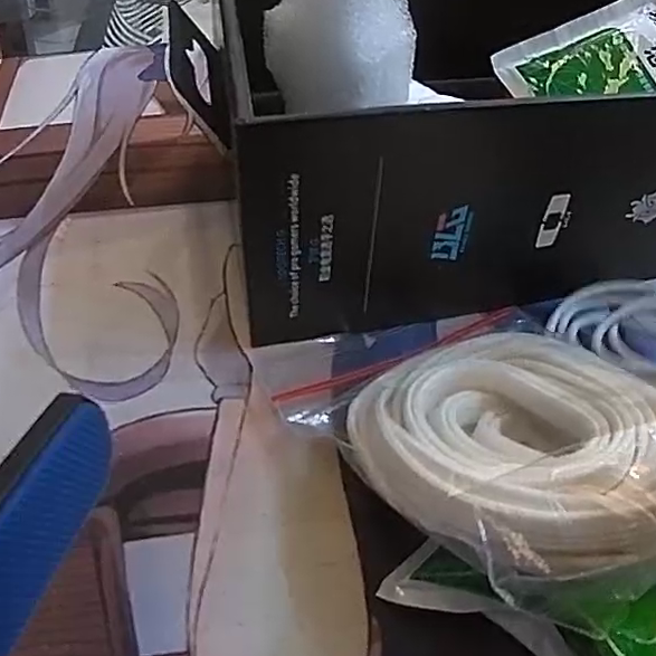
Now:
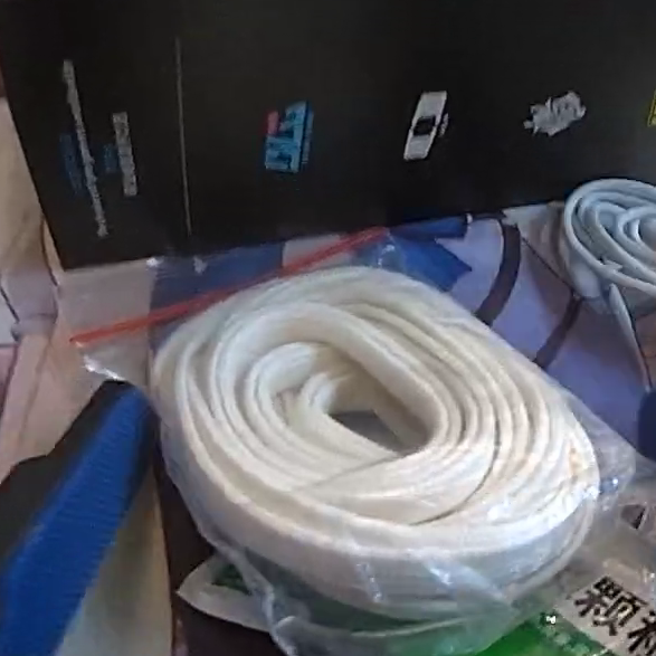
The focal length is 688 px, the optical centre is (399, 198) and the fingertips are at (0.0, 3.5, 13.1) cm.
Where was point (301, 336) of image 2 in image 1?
[468, 386]
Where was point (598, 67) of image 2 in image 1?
out of view
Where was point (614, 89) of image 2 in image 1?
out of view
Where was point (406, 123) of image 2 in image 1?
[539, 219]
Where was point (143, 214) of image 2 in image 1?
[328, 297]
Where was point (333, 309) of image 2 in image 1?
[494, 362]
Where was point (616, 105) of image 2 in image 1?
out of view
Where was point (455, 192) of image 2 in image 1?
[568, 275]
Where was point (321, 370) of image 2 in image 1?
[489, 409]
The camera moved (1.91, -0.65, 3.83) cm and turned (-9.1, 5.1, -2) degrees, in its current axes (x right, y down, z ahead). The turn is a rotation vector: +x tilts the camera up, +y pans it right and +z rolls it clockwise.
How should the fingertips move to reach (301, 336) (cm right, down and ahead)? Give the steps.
Match in image 1: (468, 386)
Lens distortion: small
Corrected for the turn = (468, 386) rotated by (9.1, -5.1, 2) degrees = (401, 273)
Shift in x = 401 − 301 = 100 px
Pixels from centre = 401 − 399 = 2 px
Depth = (focal length × move right − pixels from centre × move ahead) / shift = (688 × 1.91 − 2 × 3.83) / 100 = (1314.08 − 7.66) / 100 = 1306.42 / 100 = 13.1 cm
Right of the camera = (x − centre x) × depth / focal length = (301 − 399) × 13.1 / 688 = -1.9 cm
Down from the camera = (y − centre y) × depth / focal length = (336 − 198) × 13.1 / 688 = 2.6 cm
From the fingertips = (right, down, depth) − fingertips = (-1.9, 2.6, 13.1) − (0.0, 3.5, 13.1) = (-1.9, -0.9, 0.0) cm
Would closing now pinch that exact spot? yes
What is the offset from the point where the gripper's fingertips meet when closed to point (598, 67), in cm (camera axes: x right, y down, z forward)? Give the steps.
Match in image 1: out of view, so can't triangulate
Depth by eye ≈ 14.3 cm
Right of the camera ≈ 4.3 cm
Down from the camera ≈ -2.8 cm
From the fingertips = (right, down, depth) − fingertips = (4.3, -2.8, 14.3) − (0.0, 3.5, 13.1) = (4.3, -6.3, 1.2) cm
Would closing now pinch that exact spot? no
